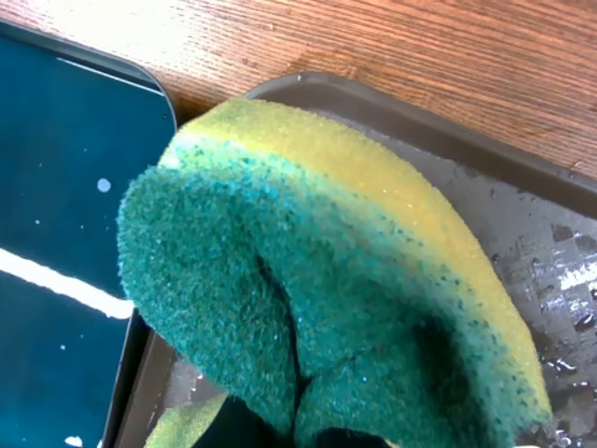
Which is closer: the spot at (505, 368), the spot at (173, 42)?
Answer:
spot at (505, 368)
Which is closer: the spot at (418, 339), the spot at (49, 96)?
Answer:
spot at (418, 339)
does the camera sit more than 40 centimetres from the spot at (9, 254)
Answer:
No.
